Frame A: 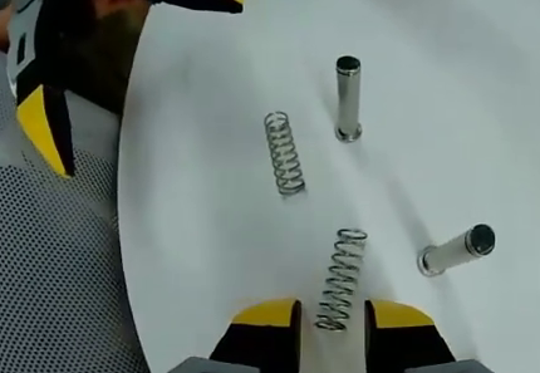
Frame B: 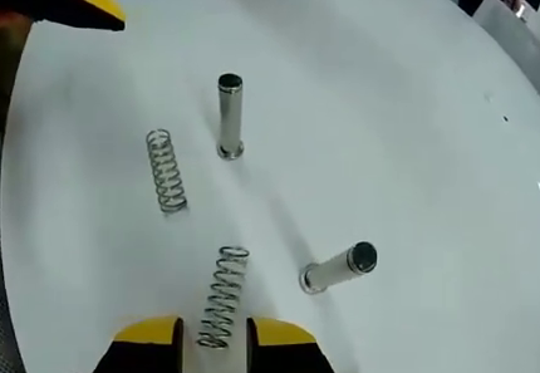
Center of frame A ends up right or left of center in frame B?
Left.
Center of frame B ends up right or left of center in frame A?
Right.
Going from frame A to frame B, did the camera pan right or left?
Right.
